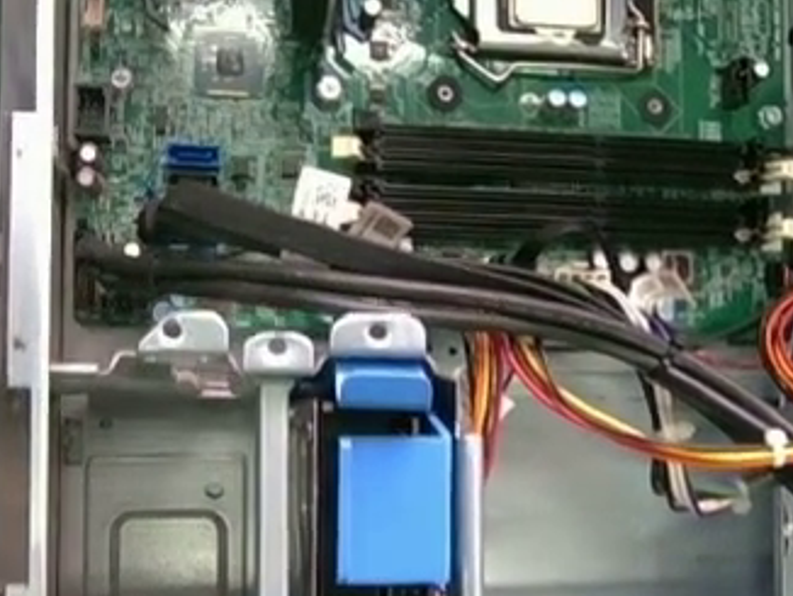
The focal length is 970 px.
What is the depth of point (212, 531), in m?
0.318
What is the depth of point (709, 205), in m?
0.330
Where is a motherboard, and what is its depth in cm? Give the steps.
Location: (465, 23)
Opposite edges: (74, 60), (782, 60)
Size in the image = 782 - 74 = 708 px
Real size: about 24.5 cm
Depth = focal length * real size / size in the image = 970 * 24.5 / 708 = 33.6 cm
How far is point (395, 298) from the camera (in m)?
0.246
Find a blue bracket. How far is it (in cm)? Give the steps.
Location: (395, 478)
Opposite edges: (392, 362), (398, 586)
Size in the image = sqrt((398 - 392)^2 + (586 - 362)^2) = 224 px
Real size: about 4.0 cm
Depth = focal length * real size / size in the image = 970 * 4.0 / 224 = 17.3 cm
